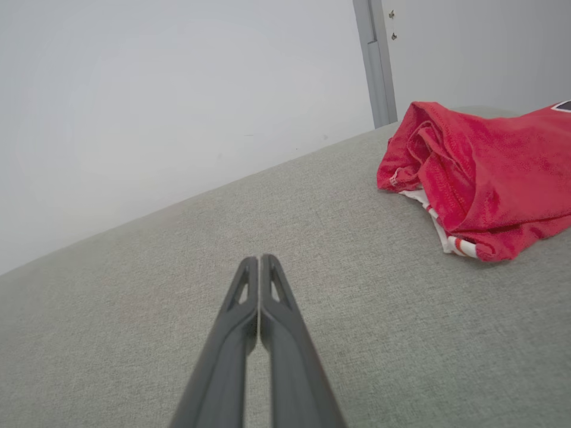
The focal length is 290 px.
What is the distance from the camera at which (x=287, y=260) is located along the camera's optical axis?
0.268 metres

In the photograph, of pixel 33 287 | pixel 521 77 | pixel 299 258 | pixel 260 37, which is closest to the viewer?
pixel 299 258

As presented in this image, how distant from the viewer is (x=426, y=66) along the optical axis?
2.121ft

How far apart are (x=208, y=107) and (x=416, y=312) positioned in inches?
20.37

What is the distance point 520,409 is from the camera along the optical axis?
0.150 metres

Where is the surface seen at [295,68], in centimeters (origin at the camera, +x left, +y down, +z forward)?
(-2.0, -27.7, 56.3)

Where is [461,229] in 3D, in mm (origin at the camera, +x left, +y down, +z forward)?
(-123, 11, 219)

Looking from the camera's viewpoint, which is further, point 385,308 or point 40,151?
point 40,151

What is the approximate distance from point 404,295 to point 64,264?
469 millimetres

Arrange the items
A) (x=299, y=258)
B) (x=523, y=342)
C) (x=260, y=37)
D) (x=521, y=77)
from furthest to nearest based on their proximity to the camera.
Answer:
1. (x=521, y=77)
2. (x=260, y=37)
3. (x=299, y=258)
4. (x=523, y=342)

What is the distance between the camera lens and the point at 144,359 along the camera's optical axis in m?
0.230

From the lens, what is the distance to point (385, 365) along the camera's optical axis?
18.2 cm

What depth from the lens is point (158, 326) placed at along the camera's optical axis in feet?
0.824

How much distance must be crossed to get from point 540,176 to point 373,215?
0.120 meters

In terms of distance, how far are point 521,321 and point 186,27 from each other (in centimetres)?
58.4

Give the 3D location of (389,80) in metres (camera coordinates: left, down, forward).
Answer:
(-0.218, -0.282, 0.645)

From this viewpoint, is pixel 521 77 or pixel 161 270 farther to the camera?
pixel 521 77

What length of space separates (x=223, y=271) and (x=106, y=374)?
0.424 ft

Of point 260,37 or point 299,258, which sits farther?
point 260,37

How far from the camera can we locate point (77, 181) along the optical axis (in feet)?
1.946

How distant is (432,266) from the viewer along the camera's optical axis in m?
0.225

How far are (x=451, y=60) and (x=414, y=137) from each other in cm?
50.5

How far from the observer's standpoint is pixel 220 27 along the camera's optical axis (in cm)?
50.6
